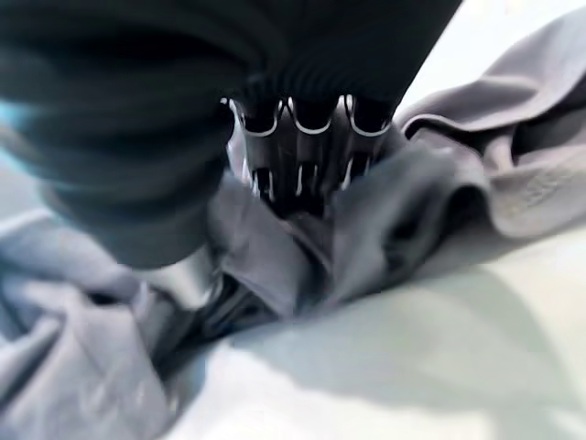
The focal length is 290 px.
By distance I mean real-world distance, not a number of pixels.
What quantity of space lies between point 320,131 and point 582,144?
97 millimetres

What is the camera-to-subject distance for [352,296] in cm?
9.3

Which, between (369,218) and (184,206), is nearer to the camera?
(184,206)

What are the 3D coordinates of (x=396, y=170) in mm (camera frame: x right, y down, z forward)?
(33, -18, 81)

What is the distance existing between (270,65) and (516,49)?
115mm

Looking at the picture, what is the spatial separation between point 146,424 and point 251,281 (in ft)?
0.177

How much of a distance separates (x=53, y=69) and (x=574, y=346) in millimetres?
140

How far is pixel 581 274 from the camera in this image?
0.278ft

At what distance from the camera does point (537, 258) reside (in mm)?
92

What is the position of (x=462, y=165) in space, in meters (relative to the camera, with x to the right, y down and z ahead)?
(0.055, -0.020, 0.087)

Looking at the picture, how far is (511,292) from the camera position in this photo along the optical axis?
89 mm

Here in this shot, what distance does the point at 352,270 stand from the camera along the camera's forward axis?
0.281 feet

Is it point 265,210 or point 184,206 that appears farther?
point 265,210

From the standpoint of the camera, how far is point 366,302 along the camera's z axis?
97 mm

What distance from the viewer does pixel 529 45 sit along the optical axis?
0.105 metres

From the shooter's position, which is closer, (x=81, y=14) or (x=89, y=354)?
(x=81, y=14)

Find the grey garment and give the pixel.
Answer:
(412, 211)

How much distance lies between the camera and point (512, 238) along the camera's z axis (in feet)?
0.332
